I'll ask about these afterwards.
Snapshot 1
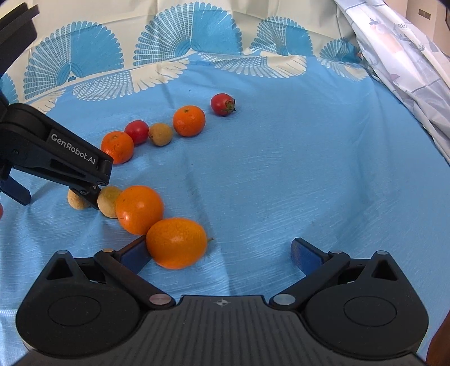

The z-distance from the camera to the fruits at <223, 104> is 25.4 centimeters.
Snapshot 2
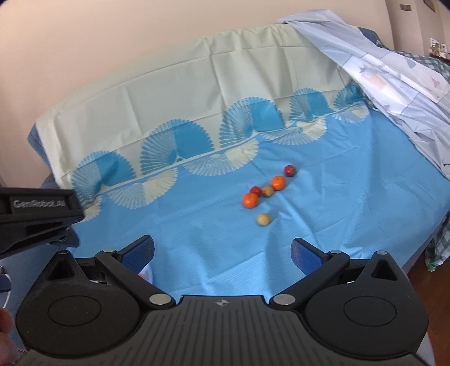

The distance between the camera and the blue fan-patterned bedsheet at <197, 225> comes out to 49.7 centimeters.
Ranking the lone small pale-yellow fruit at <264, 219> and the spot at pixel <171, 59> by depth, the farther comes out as the spot at pixel <171, 59>.
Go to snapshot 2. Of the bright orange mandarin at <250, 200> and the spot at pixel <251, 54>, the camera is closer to the bright orange mandarin at <250, 200>.
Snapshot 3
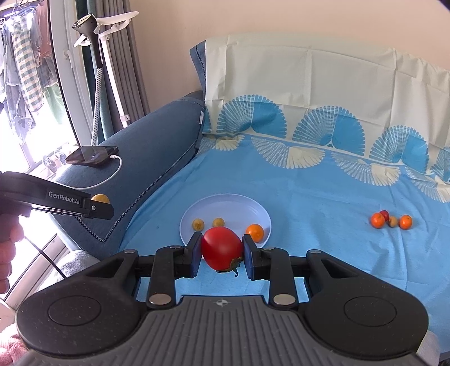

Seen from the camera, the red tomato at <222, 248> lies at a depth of 12.1 centimeters.
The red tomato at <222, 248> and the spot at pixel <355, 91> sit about 72.7 centimeters from each other.
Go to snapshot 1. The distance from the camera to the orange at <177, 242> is 12.3 centimeters.
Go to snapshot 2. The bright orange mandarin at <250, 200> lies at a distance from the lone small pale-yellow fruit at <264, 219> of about 7.0 centimeters.
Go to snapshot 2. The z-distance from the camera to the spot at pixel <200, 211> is 53.7 centimeters.
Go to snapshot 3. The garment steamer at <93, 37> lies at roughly 56.9 centimeters from the camera.
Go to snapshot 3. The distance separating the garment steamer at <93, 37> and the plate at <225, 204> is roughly 85.8 centimeters.
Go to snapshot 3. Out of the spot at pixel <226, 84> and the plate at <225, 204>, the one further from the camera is the spot at pixel <226, 84>.
